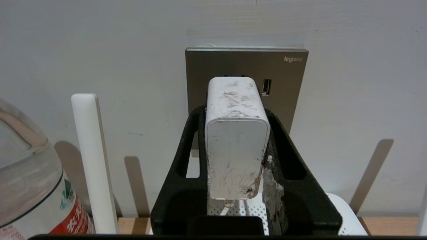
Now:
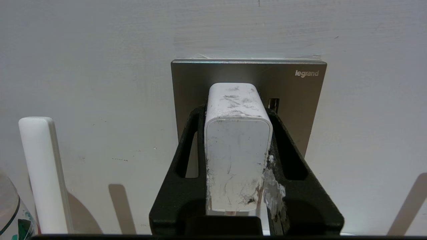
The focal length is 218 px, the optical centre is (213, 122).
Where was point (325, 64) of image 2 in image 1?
[307, 51]
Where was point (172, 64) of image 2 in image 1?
[186, 51]
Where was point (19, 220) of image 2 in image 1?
[65, 180]
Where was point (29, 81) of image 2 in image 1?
[59, 65]
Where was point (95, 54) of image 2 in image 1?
[120, 42]
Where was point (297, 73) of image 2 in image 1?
[285, 59]
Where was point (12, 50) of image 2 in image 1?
[45, 39]
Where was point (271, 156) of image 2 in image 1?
on the gripper
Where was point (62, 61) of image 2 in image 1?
[90, 48]
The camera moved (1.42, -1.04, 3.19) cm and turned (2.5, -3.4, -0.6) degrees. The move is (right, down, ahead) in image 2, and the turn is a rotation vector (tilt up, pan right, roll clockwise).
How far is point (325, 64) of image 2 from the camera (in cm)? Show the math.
In image 1: (307, 51)
Lens distortion: small
Corrected for the turn = (307, 51) rotated by (-2.5, 3.4, 0.6) degrees = (322, 61)
Shift in x = 322 - 325 = -3 px, too small to triangulate
Depth by eye ≈ 12.1 cm
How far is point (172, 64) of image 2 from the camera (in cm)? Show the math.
In image 1: (186, 51)
Lens distortion: small
Corrected for the turn = (186, 51) rotated by (-2.5, 3.4, 0.6) degrees = (200, 62)
Shift in x = 200 - 172 = 28 px
Pixels from centre = 200 - 213 = -13 px
Depth = (focal length · move right - pixels from centre · move ahead) / shift = (218 · 1.42 - (-13) · 3.19) / 28 = (309.56 - (-41.47)) / 28 = 351.03 / 28 = 12.5 cm
